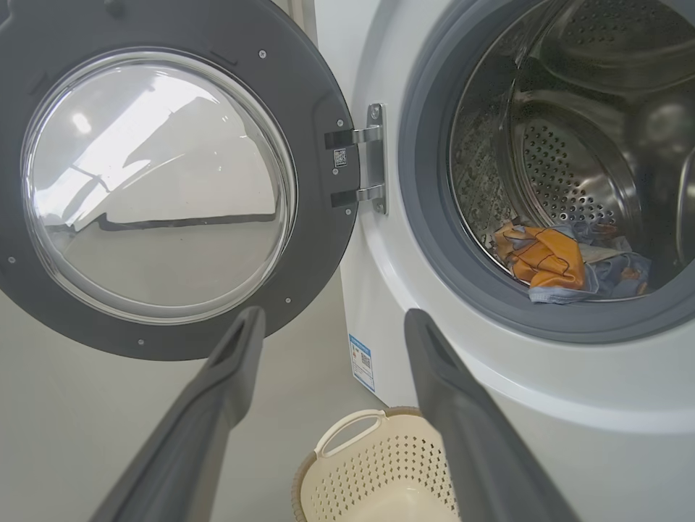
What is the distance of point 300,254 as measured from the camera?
48.0 centimetres

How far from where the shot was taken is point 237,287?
46.5 centimetres

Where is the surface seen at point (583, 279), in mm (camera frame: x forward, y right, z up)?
(403, 257, -21)

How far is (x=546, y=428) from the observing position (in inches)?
14.78

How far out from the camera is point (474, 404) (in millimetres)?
72

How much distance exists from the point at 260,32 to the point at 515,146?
530 mm

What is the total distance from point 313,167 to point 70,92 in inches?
10.07

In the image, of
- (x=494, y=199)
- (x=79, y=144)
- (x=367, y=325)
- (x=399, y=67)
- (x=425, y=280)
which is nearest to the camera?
(x=79, y=144)

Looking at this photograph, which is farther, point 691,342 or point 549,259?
point 549,259

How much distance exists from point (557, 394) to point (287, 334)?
670 millimetres

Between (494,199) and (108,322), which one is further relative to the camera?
(494,199)

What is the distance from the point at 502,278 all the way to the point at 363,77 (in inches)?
12.02

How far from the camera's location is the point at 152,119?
0.347m

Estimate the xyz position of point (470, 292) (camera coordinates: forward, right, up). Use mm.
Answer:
(435, 146, -38)

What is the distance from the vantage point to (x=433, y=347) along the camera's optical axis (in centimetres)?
9.0

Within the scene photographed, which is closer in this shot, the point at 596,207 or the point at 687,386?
the point at 687,386

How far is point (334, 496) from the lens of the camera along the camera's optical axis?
474 mm

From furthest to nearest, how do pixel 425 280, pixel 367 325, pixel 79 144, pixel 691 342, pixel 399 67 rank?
pixel 367 325
pixel 425 280
pixel 399 67
pixel 79 144
pixel 691 342

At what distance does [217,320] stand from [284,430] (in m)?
0.300

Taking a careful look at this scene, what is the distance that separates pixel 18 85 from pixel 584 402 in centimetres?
63.2

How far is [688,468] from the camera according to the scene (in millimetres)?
276

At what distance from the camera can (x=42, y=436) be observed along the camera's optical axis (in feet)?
2.090

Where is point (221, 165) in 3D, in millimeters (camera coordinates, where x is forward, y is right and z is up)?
(384, -138, 103)
